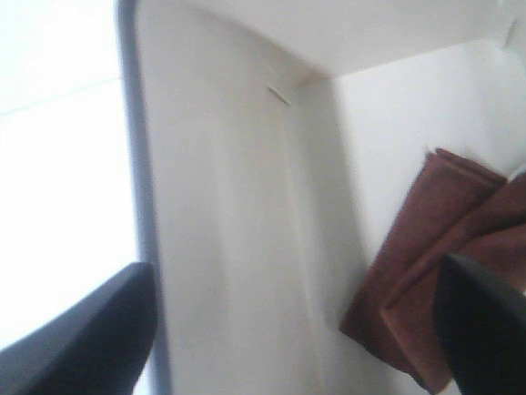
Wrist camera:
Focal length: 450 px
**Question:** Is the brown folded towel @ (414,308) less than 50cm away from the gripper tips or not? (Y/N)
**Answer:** Y

